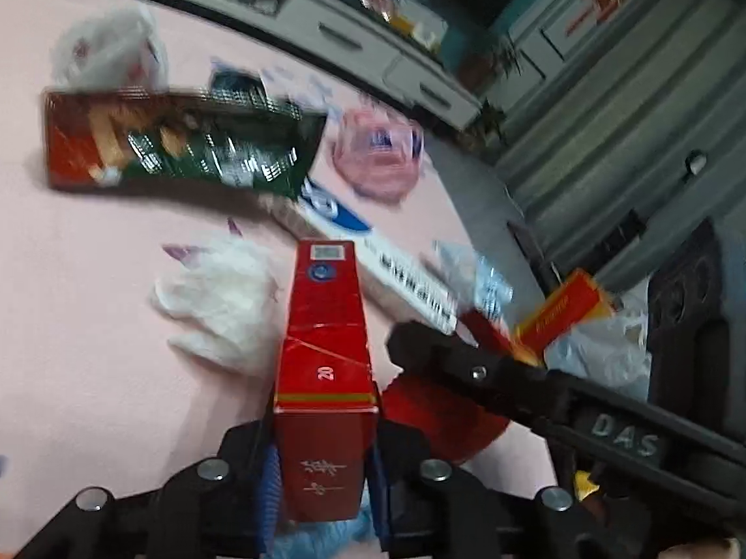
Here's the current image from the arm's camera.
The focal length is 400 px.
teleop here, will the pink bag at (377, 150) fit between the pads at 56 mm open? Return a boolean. false
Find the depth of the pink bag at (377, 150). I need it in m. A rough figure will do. 0.30 m
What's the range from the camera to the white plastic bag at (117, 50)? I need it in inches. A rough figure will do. 6 in
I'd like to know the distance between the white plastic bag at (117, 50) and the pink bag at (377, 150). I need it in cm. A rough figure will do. 21 cm
